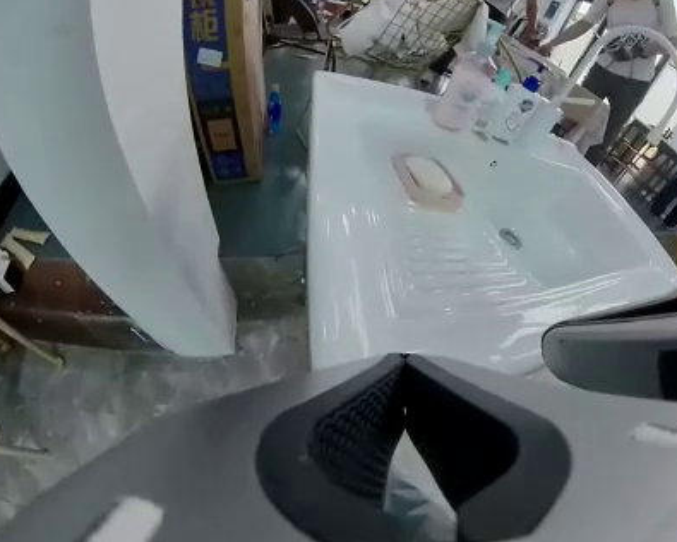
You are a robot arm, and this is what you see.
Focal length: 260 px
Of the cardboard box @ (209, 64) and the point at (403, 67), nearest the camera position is the cardboard box @ (209, 64).
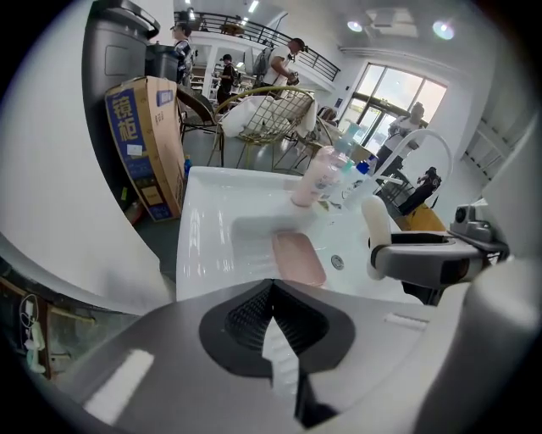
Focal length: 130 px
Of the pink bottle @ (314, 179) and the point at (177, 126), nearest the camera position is the pink bottle @ (314, 179).
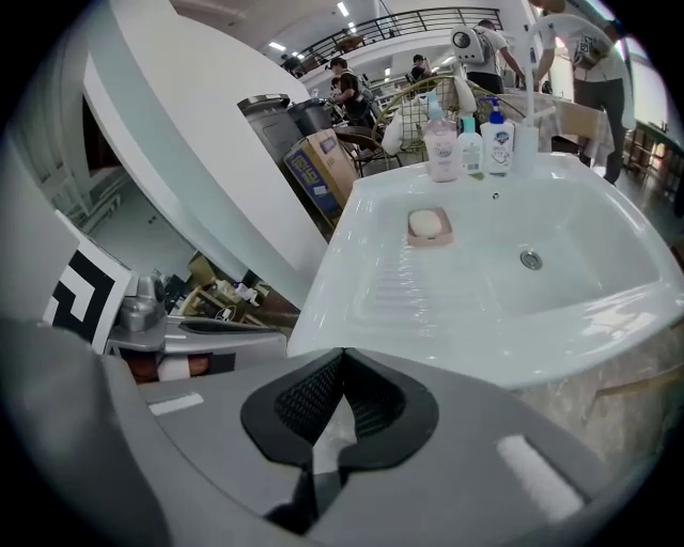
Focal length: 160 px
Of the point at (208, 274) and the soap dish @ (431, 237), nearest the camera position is the soap dish @ (431, 237).
